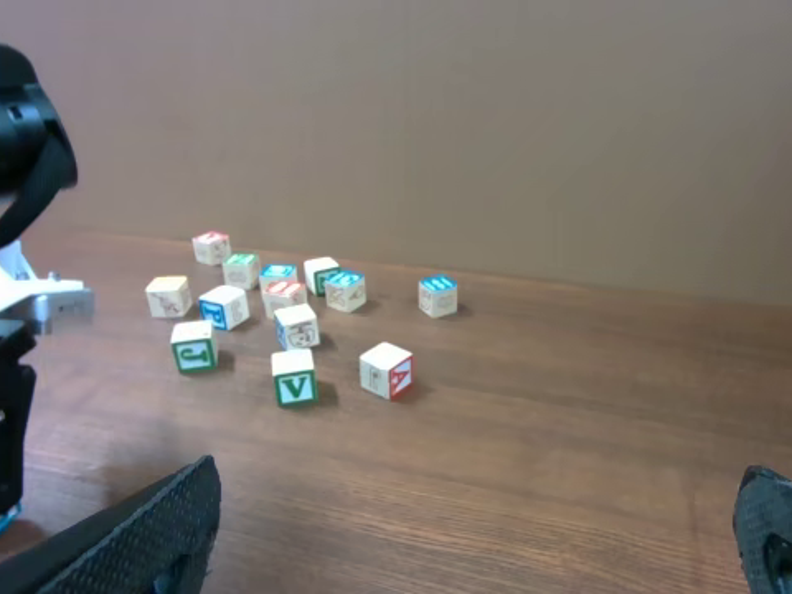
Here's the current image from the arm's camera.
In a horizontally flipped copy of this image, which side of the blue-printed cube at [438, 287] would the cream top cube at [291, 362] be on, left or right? right
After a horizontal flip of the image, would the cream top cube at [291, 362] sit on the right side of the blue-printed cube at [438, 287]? yes
